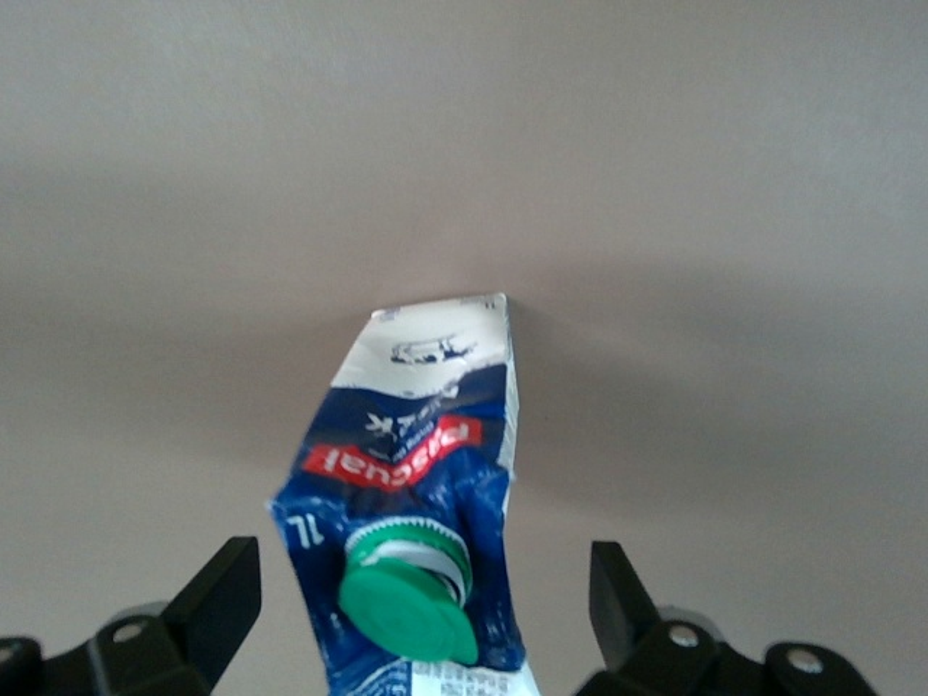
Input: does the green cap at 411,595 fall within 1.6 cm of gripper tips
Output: No.
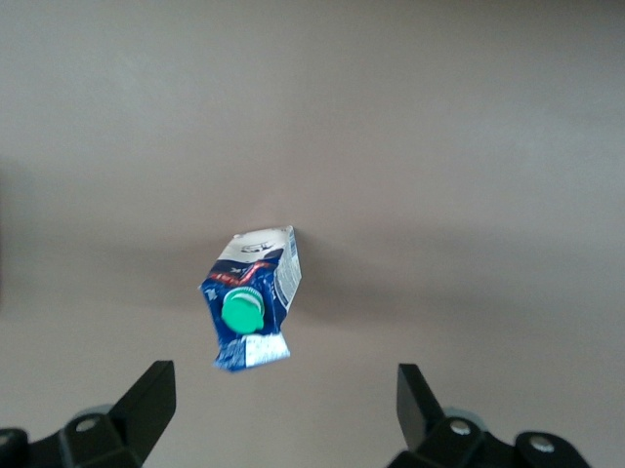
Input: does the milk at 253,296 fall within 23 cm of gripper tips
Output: Yes.
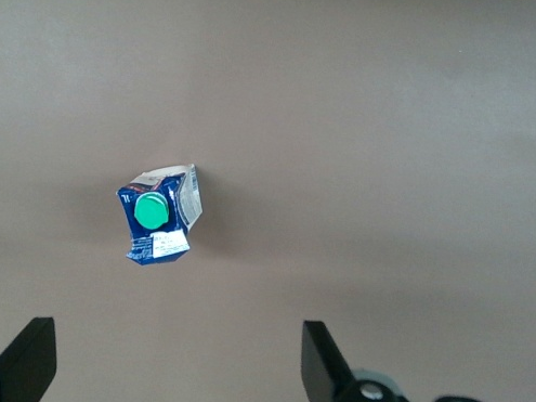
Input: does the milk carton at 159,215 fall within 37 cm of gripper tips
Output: Yes.
